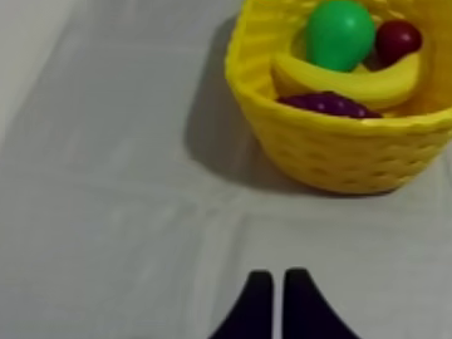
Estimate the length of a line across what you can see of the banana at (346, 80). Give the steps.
Physical size: about 13.2 cm
Edge pixels: (278, 82), (421, 79)
Size in pixels = sqrt((421 - 278)^2 + (82 - 79)^2) = 143 px
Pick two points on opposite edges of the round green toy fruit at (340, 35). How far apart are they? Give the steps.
Physical size: about 6.5 cm
Edge pixels: (306, 35), (374, 35)
Size in pixels = 374 - 306 = 68 px
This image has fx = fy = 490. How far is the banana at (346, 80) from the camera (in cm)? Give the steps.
Distance from the camera = focal length * physical size / size in pixels = 490 * 13.2 / 143 = 45.2 cm
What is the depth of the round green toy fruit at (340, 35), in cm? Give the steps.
Distance from the camera = focal length * physical size / size in pixels = 490 * 6.5 / 68 = 46.8 cm
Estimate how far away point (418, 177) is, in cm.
40.2
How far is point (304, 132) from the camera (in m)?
0.329
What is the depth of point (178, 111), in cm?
46.1
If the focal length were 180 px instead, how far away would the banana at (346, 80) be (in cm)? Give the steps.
Distance from the camera = focal length * physical size / size in pixels = 180 * 13.2 / 143 = 16.6 cm
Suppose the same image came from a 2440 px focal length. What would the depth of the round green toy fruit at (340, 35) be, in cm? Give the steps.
Distance from the camera = focal length * physical size / size in pixels = 2440 * 6.5 / 68 = 233.2 cm
